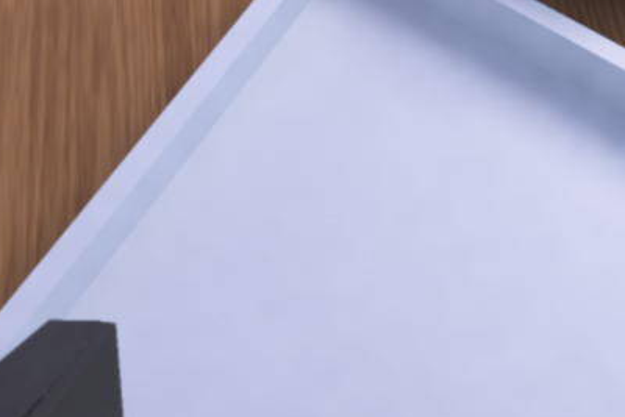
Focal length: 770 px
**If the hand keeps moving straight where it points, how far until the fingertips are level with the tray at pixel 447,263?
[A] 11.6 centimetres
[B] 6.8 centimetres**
[A]

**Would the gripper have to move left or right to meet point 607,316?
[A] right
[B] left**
[A]

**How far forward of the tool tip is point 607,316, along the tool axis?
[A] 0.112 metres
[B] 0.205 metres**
[A]

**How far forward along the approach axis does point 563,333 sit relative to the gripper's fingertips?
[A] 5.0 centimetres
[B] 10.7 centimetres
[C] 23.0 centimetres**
[B]

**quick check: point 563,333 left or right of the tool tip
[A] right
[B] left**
[A]

